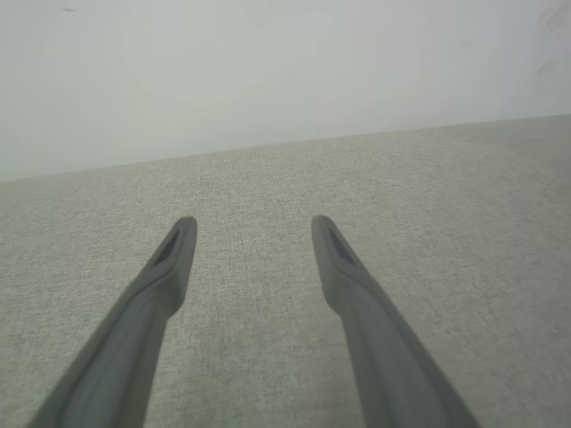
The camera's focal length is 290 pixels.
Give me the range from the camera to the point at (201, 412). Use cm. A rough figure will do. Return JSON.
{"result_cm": 12}
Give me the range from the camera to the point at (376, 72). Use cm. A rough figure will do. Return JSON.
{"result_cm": 52}
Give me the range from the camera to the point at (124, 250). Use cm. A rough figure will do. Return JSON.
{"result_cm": 20}
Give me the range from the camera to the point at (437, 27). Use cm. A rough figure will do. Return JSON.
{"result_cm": 50}
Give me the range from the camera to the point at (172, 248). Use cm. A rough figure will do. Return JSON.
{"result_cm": 9}
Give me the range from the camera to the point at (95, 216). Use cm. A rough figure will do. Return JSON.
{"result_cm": 23}
